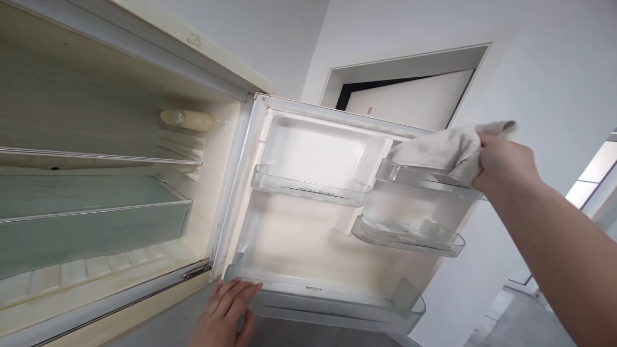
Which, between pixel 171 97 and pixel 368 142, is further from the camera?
pixel 171 97

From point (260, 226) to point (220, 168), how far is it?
0.670 feet

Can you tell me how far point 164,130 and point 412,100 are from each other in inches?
54.44

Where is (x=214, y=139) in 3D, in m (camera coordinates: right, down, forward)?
(-0.233, -0.110, 0.404)

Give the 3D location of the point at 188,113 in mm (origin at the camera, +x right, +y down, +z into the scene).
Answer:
(-287, -189, 392)

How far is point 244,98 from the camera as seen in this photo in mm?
349

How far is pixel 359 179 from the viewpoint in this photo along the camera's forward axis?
356mm

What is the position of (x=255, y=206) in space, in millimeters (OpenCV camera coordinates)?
(-118, 98, 364)

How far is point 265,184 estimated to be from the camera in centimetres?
25.8

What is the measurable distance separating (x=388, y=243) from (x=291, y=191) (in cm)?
20.5

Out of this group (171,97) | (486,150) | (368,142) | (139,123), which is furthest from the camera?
(139,123)

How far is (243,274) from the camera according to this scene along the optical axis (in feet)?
1.271

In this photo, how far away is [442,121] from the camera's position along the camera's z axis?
1.003 meters

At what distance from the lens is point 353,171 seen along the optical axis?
35.3 centimetres

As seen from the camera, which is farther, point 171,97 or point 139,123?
point 139,123

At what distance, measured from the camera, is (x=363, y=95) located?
1424 mm

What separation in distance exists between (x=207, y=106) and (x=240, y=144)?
0.657ft

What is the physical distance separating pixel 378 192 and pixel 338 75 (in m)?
1.347

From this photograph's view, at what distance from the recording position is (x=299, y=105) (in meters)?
0.312

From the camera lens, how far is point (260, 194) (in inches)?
14.07

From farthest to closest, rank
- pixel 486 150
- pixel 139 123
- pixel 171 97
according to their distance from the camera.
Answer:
pixel 139 123, pixel 171 97, pixel 486 150

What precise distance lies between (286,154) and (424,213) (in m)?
0.356

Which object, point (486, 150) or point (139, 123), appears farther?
point (139, 123)
